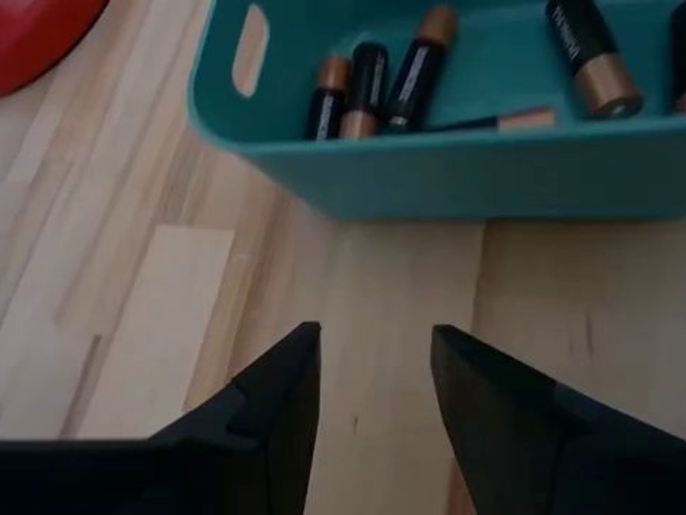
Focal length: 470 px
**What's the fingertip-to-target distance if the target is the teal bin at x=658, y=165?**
72 mm

